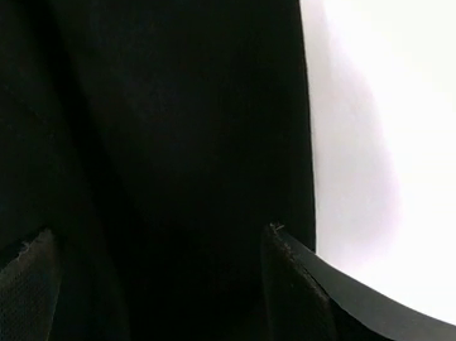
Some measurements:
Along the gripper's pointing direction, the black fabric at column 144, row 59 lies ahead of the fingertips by 4 cm.
